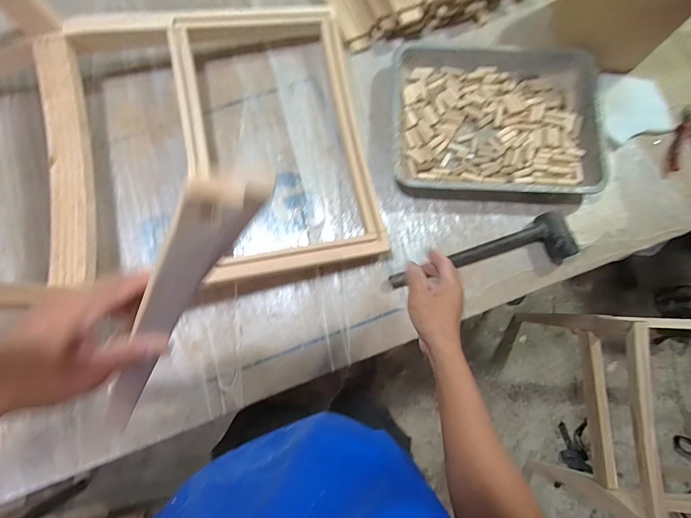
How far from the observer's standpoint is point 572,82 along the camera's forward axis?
702 millimetres

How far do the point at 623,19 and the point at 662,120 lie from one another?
0.202 metres

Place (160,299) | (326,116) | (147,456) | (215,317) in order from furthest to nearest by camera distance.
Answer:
(147,456)
(326,116)
(215,317)
(160,299)

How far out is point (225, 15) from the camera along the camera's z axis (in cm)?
65.7

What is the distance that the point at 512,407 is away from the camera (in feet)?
4.399

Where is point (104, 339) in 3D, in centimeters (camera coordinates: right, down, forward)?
(-19.7, 6.6, 29.3)

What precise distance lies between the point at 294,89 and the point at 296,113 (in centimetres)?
5.2

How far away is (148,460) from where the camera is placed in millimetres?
1326

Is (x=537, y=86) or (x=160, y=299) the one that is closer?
(x=160, y=299)

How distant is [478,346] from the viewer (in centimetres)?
138.5

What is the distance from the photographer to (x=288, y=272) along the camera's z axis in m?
0.640

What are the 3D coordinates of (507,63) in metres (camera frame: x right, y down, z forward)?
(0.313, -0.376, 0.691)

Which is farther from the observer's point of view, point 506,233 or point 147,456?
point 147,456

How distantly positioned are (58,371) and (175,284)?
0.118m

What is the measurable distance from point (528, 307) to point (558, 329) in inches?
4.94

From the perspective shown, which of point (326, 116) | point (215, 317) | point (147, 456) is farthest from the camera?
point (147, 456)

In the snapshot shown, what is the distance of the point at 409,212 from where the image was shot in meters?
0.663

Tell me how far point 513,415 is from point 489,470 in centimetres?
113.4

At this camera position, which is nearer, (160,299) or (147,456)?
(160,299)

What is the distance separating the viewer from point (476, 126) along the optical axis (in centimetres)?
68.9

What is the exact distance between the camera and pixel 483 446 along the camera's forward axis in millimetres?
378

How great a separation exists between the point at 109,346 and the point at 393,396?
47.25 inches

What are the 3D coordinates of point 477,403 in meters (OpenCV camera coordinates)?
(0.149, 0.164, 0.405)
